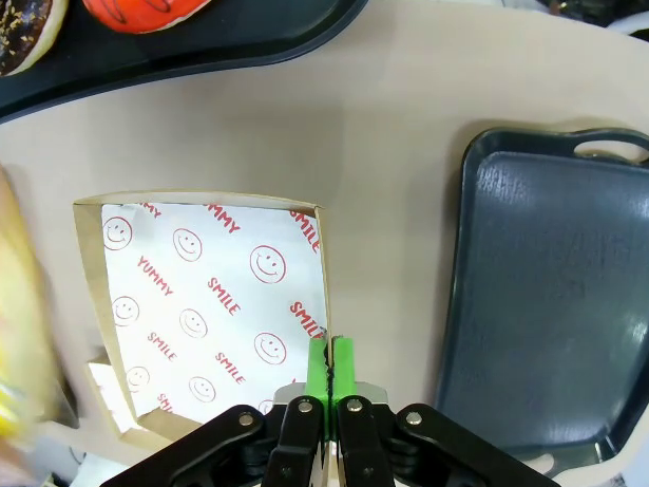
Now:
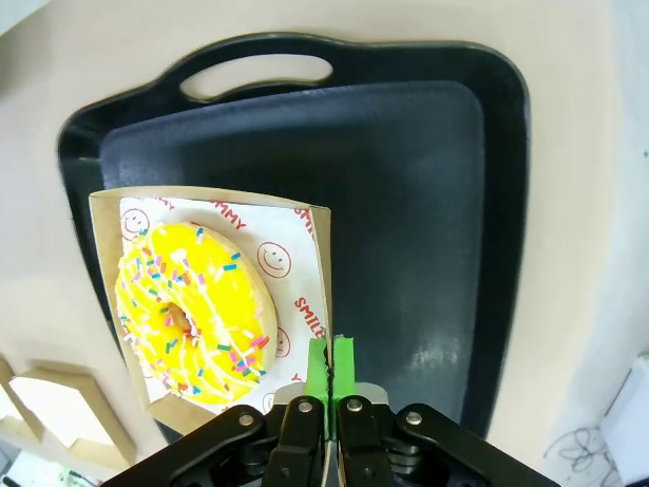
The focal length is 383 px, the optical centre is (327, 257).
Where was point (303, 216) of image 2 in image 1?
moved
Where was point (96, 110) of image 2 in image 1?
[512, 136]
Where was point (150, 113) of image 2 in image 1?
[540, 151]
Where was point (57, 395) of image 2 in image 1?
hidden
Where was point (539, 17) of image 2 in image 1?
out of view
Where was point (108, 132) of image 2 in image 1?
[494, 153]
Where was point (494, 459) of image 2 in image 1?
on the gripper
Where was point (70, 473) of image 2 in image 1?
hidden
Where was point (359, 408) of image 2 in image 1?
on the gripper
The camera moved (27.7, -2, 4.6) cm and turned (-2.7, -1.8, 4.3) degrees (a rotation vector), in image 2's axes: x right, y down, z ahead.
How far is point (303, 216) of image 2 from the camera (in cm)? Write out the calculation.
Match in image 1: it moved, so can't triangulate
Depth by eye ≈ 14.3 cm
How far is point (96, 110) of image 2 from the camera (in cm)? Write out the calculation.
Match in image 1: (512, 136)
Lens distortion: too large to triangulate
Depth by eye ≈ 19.3 cm
